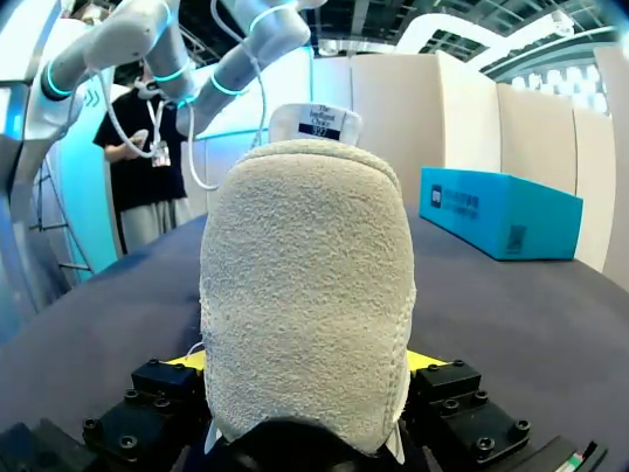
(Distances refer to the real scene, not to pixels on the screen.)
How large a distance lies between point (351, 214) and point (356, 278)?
17mm

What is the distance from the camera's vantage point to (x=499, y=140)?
1572mm

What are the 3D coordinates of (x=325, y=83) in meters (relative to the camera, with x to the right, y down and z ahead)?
(0.097, -1.245, 1.726)

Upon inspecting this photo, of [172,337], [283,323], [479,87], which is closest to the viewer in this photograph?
[283,323]

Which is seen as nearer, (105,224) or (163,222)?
(163,222)

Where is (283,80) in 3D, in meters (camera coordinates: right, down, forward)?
(-0.202, -1.083, 1.445)

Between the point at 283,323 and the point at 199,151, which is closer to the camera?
the point at 283,323

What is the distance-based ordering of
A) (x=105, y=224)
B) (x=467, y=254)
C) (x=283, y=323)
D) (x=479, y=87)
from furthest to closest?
(x=105, y=224), (x=479, y=87), (x=467, y=254), (x=283, y=323)

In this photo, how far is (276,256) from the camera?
0.062 meters

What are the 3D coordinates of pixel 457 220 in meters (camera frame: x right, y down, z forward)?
(0.301, -0.039, 0.456)

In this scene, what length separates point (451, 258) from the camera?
0.332 m

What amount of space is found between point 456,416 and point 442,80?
1.892 metres

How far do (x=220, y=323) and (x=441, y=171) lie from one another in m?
0.593

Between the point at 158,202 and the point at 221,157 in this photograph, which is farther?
the point at 221,157

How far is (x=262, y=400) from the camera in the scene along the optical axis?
5.3 centimetres

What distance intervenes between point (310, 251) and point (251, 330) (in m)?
0.025

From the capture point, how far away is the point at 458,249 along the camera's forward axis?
378 mm

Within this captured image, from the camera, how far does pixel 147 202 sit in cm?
87.6

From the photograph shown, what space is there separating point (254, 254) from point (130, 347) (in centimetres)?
17.0

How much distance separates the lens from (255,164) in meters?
0.068

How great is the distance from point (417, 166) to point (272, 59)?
1.459 metres

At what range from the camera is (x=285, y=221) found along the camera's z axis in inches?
2.48

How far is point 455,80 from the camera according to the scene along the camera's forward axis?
1.310m
